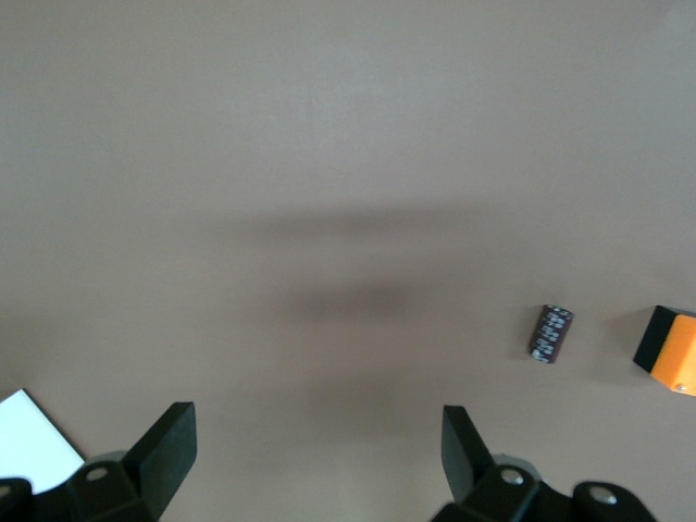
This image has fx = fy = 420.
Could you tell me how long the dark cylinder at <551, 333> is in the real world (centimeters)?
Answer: Around 6.5 cm
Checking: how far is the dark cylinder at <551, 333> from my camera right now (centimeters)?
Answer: Around 46.7 cm
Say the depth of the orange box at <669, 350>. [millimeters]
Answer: Around 456 mm
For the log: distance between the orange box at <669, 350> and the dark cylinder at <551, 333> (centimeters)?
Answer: Around 12.6 cm
